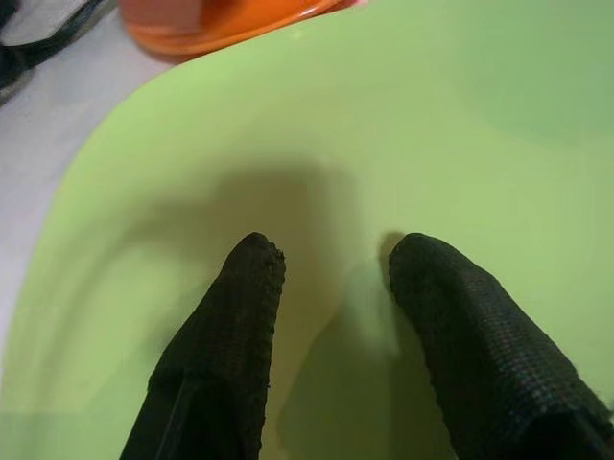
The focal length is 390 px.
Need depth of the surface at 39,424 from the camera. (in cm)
11 cm
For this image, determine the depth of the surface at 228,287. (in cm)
7 cm
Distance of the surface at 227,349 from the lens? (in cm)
6 cm
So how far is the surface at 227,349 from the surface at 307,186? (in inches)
3 in
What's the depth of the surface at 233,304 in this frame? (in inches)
3 in
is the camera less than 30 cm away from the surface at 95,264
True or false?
true
